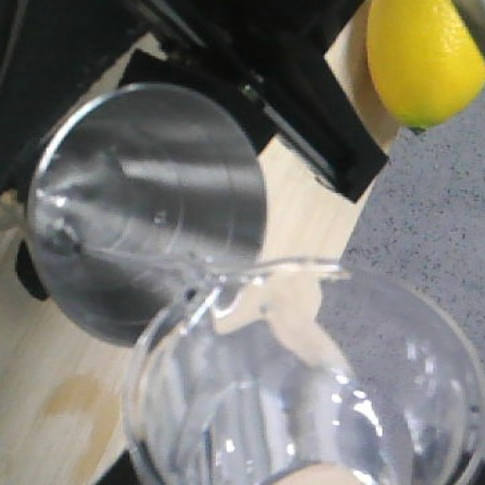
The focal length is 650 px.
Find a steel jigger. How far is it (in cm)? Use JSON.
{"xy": [147, 207], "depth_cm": 13.6}
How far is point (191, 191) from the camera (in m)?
0.14
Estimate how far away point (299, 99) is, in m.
0.18
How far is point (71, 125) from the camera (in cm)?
12.2
